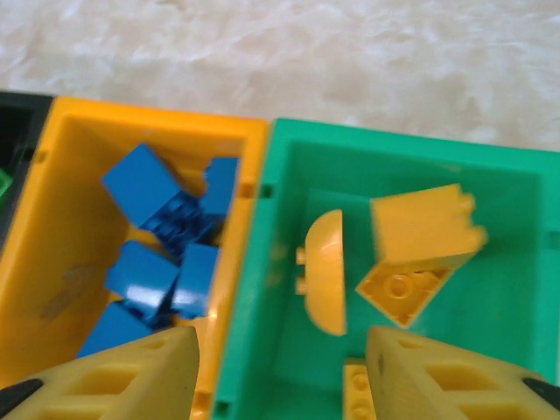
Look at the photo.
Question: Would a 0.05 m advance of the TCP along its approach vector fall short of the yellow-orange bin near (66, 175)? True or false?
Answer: True.

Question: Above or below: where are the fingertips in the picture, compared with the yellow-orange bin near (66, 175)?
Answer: In the picture, the fingertips are below the yellow-orange bin near (66, 175).

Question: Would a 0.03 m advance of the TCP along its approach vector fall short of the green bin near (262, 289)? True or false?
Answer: True.

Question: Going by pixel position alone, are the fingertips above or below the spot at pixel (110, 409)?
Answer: The fingertips appear above the spot at pixel (110, 409) in the image.

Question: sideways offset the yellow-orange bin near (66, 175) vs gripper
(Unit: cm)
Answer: 11.6 cm to the left, roughly.

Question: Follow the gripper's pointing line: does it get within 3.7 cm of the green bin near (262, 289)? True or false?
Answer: True.

